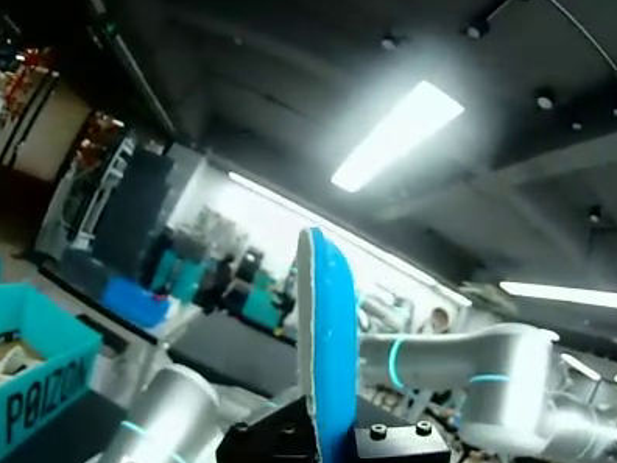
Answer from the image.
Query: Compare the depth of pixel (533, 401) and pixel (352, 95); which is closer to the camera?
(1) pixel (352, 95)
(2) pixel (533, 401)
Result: 2
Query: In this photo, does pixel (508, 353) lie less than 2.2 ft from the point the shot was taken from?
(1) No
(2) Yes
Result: 2
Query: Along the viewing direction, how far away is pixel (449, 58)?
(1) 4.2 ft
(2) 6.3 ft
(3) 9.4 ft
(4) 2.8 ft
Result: 2
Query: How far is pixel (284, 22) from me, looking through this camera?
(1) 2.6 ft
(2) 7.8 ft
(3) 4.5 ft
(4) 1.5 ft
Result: 2
